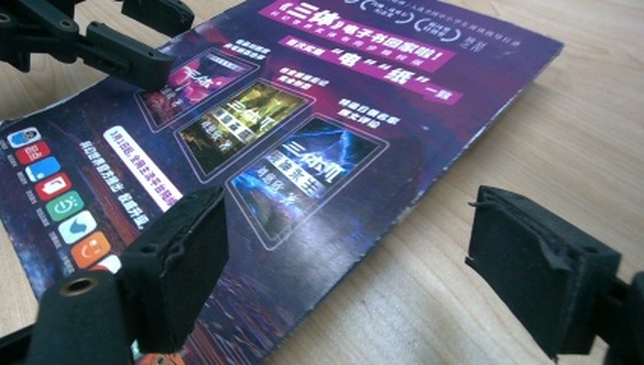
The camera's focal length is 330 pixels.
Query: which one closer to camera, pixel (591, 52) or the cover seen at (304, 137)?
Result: the cover seen at (304, 137)
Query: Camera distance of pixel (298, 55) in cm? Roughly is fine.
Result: 19cm
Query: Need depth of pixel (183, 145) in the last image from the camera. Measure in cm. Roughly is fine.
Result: 16cm
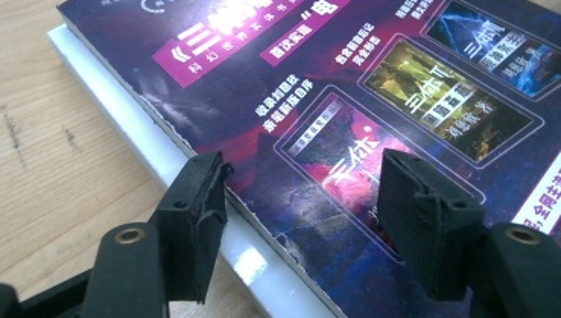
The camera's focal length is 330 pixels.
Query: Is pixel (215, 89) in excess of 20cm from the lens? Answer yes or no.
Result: no
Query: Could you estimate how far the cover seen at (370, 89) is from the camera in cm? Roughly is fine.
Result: 13cm
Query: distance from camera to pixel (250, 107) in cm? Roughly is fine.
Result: 12cm
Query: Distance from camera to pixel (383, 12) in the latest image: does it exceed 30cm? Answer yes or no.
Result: no
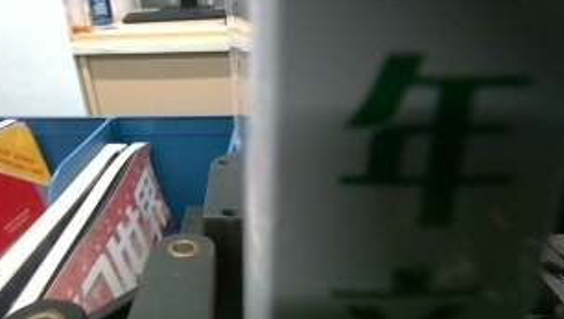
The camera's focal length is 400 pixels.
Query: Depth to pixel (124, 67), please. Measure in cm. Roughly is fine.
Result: 132cm
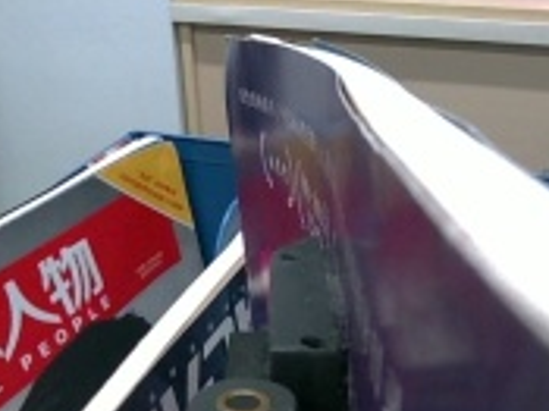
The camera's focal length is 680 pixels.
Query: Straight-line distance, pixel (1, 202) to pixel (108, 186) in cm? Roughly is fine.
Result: 168cm
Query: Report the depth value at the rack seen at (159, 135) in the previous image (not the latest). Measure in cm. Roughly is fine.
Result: 25cm
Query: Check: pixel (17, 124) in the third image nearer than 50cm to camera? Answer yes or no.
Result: yes
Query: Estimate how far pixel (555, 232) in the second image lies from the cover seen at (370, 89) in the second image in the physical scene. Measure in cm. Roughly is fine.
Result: 7cm
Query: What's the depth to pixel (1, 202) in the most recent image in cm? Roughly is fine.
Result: 187cm
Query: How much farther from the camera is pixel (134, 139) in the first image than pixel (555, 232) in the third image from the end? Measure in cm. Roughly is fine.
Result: 7cm
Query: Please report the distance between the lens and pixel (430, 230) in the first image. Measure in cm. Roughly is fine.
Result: 15cm
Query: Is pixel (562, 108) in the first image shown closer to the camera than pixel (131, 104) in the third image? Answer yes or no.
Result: yes
